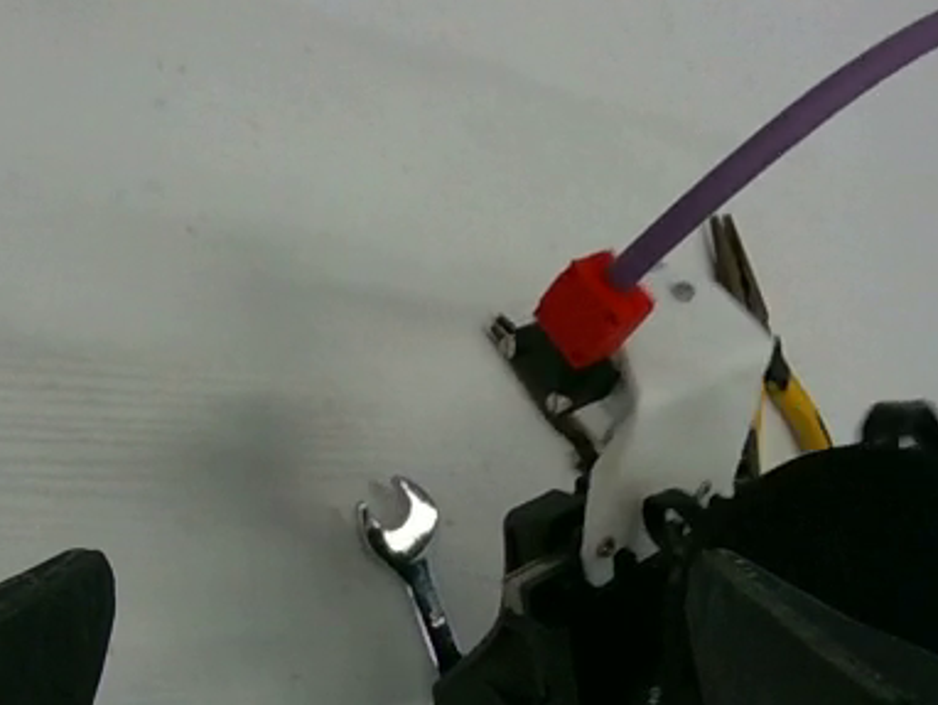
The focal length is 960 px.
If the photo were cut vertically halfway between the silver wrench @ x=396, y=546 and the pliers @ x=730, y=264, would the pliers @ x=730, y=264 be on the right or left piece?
Right.
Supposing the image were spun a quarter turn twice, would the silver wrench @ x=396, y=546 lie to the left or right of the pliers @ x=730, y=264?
Right.
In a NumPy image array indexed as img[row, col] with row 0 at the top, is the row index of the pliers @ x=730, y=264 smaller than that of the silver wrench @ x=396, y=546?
Yes.
